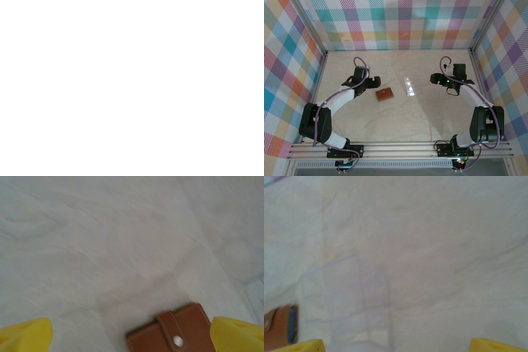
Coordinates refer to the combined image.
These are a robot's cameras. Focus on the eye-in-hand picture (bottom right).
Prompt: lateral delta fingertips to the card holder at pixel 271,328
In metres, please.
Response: left by 0.224 m

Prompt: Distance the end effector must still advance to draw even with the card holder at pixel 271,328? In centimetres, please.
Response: 18.3 cm

